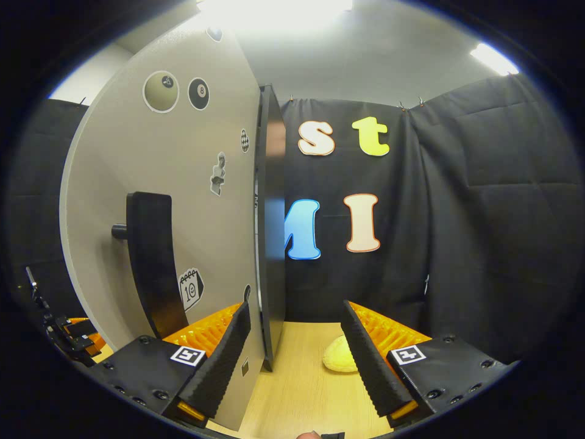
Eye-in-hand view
How far from the camera would you say the surface at (358, 216) is?
a. 81.5 centimetres b. 42.8 centimetres
a. 81.5 centimetres
Determine the distance from the door located at (178, 201) to the surface at (358, 216).
a. 50.2 centimetres b. 21.0 centimetres c. 32.5 centimetres d. 77.5 centimetres
d. 77.5 centimetres
I'd like the distance from the camera to the surface at (458, 267).
a. 99.2 centimetres b. 53.5 centimetres
b. 53.5 centimetres
